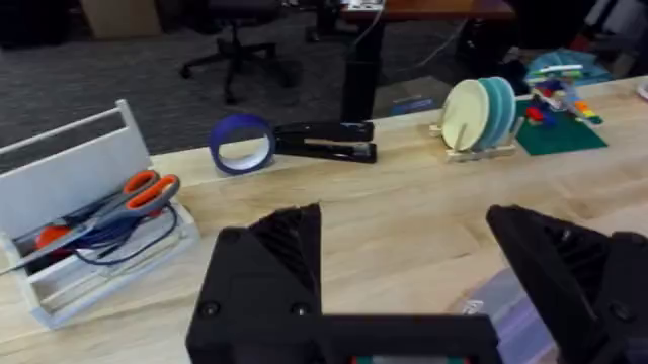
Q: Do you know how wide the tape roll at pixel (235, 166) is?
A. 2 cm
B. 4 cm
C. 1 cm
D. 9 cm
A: D.
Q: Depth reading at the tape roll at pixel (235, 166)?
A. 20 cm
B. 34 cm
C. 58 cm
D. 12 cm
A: C.
